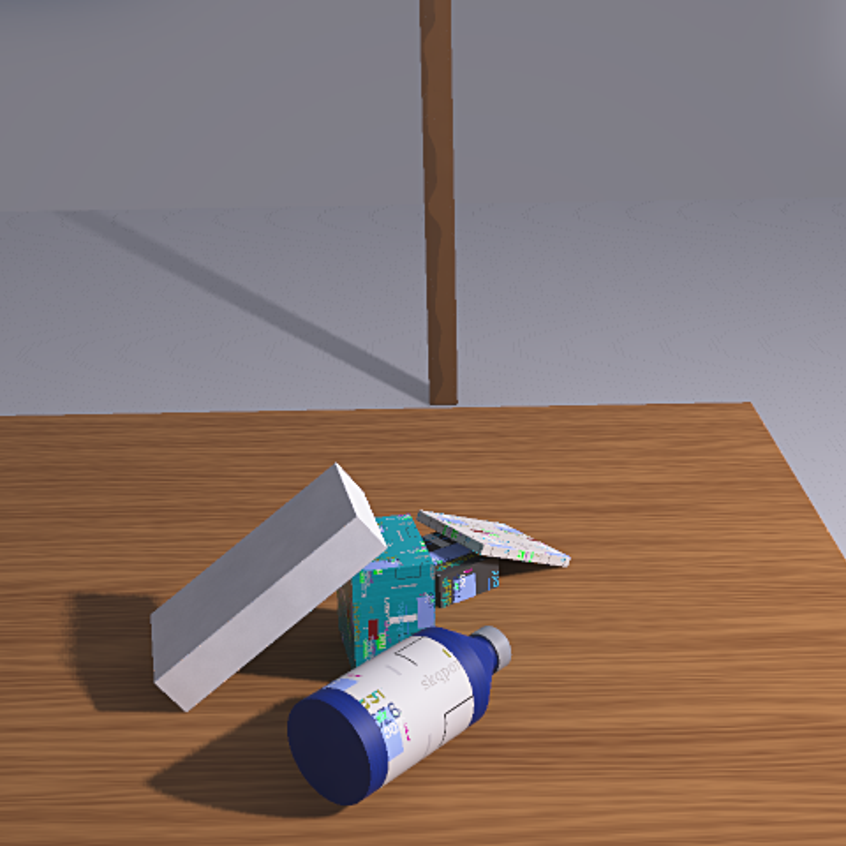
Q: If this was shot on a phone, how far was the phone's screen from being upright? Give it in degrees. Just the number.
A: 20
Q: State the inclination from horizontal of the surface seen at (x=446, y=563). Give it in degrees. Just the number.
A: 1
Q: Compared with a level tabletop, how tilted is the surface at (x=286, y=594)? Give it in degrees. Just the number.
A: 90
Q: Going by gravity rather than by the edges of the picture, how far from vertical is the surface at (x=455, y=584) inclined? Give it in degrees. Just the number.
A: 0
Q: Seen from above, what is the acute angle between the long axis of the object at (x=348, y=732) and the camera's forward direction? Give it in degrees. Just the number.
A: 41
